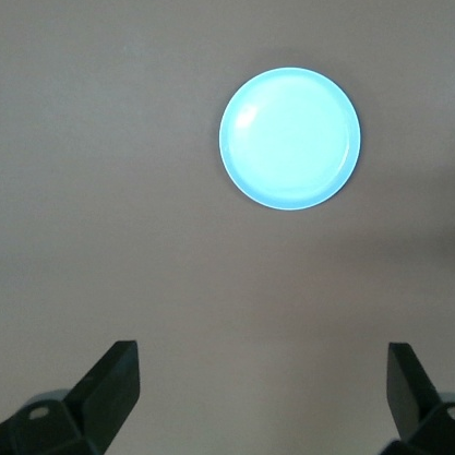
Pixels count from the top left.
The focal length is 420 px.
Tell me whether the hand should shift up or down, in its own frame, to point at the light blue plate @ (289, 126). up
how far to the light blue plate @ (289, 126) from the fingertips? 0.438 m
